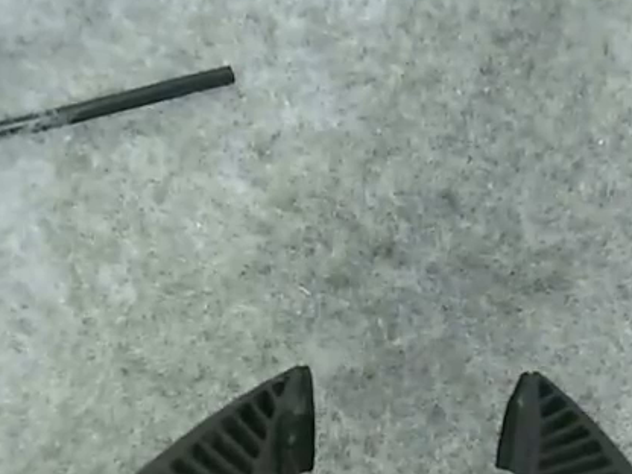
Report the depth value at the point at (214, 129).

About 16.6 centimeters.

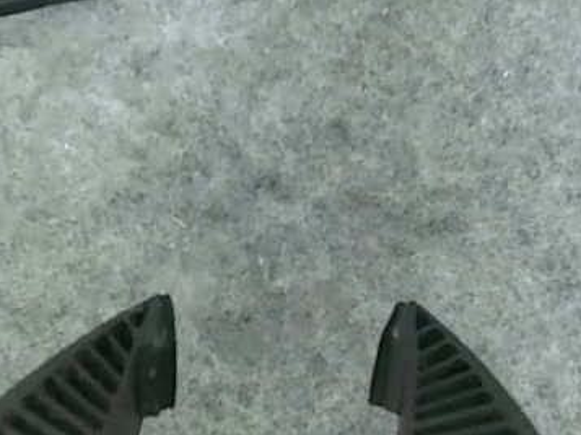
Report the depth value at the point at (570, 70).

About 17.5 centimeters.

